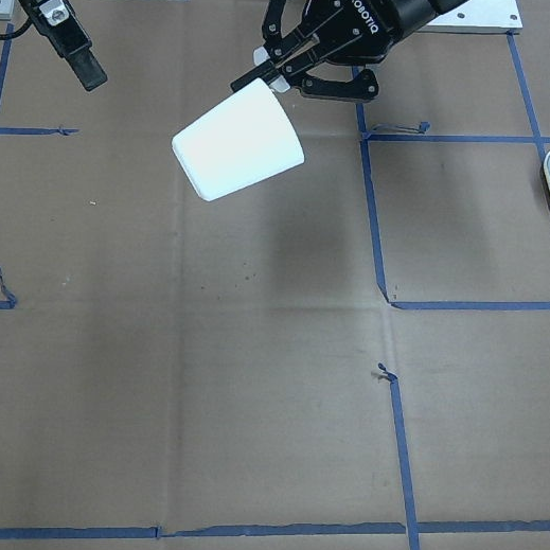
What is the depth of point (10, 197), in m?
0.910
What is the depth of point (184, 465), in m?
0.766
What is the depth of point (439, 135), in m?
0.991
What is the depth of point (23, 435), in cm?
77.3
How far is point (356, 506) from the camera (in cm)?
75.4
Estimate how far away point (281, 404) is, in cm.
80.3
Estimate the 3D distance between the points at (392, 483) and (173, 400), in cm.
24.6
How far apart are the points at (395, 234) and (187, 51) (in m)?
0.389
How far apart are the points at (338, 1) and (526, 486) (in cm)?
54.6
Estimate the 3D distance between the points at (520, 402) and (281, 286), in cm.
29.4
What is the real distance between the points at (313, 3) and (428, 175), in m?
0.452
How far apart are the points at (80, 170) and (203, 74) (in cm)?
22.1
